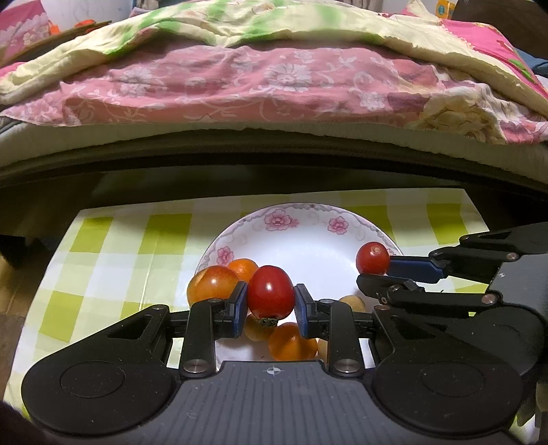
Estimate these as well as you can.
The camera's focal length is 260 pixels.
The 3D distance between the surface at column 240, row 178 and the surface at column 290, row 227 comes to 83 mm.
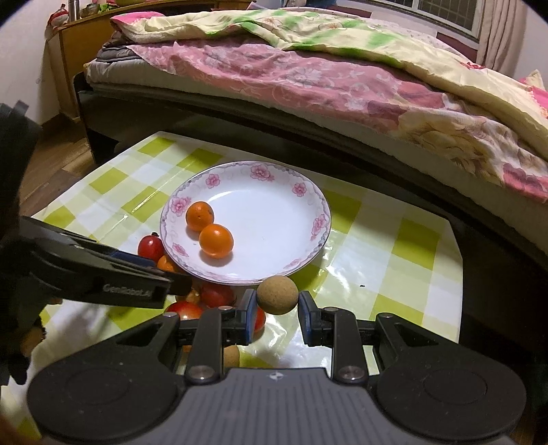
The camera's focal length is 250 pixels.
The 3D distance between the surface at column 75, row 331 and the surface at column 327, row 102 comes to 378 mm.
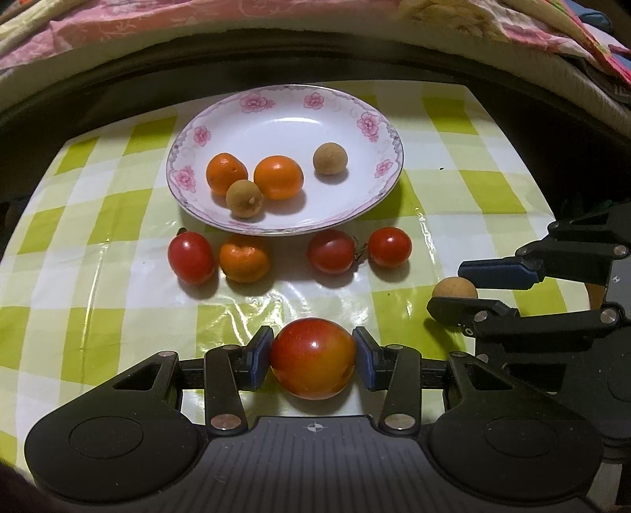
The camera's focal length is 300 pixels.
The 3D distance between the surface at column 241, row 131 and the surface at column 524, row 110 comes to 391 mm.
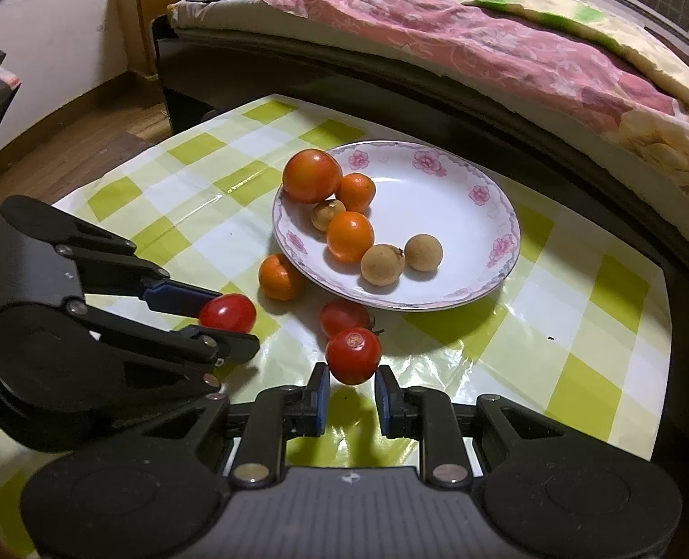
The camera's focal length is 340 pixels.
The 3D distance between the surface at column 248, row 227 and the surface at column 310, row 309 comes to 99 mm.
